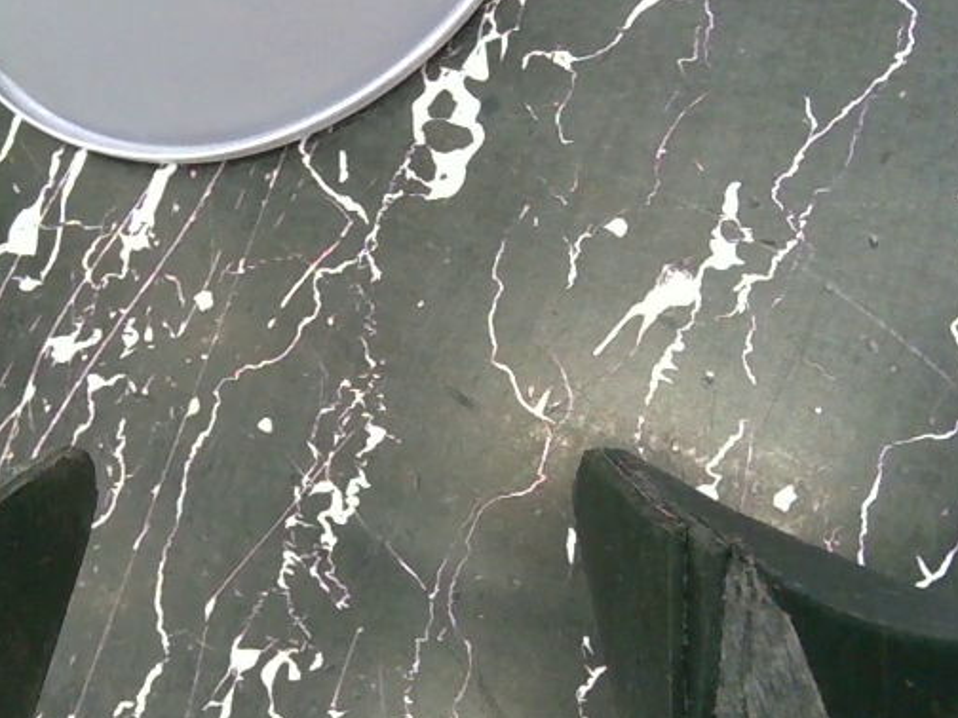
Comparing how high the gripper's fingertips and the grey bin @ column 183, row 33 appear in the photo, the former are lower.
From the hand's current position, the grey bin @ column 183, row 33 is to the left.
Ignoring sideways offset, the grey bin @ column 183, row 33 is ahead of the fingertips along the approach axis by 14 centimetres.
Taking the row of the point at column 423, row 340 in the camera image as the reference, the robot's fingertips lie below it.
